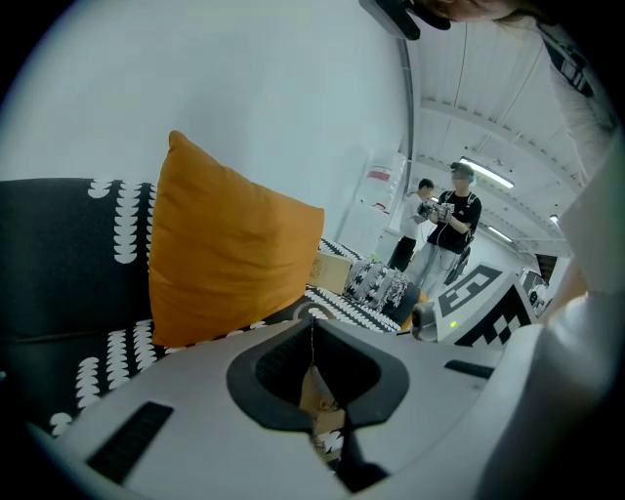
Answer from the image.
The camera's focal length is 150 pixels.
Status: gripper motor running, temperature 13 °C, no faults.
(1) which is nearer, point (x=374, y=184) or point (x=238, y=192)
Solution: point (x=238, y=192)
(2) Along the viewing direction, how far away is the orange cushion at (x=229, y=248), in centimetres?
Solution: 24 cm
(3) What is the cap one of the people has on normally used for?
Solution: Covering the head and shading the eyes
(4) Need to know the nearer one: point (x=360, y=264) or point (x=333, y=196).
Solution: point (x=360, y=264)
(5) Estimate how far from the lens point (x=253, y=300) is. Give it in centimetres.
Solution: 33 cm
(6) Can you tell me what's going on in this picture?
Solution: A gripper is near a black and white patterned sofa with an orange cushion on it, while two people stand in the background of a white room.
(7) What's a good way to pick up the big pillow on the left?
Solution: Pinch it by a corner or an edge and lift it gently, since it's soft.
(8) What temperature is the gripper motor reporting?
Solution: The gripper motor is reporting 13 °C.
